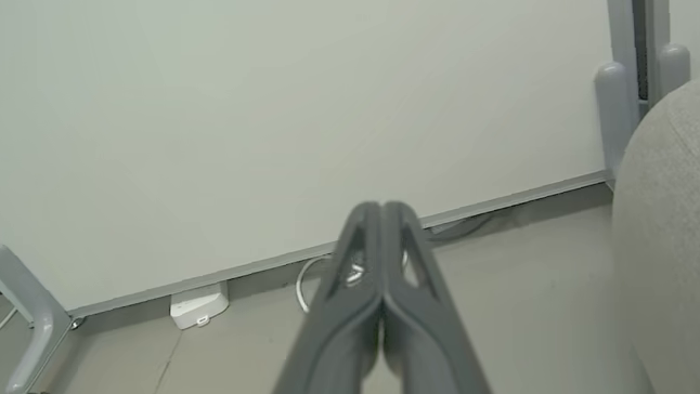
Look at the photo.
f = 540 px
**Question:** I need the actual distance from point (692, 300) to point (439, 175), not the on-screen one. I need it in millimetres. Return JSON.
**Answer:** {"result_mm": 477}

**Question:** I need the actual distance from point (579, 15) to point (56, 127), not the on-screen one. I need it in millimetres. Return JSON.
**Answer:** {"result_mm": 708}

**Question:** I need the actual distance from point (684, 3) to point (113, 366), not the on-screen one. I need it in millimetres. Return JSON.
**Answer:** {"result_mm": 1013}

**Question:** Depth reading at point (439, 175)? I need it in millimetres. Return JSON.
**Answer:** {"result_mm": 768}

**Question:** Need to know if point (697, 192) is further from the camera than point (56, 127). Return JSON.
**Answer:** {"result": false}

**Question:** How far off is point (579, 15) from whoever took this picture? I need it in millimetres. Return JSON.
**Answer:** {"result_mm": 629}

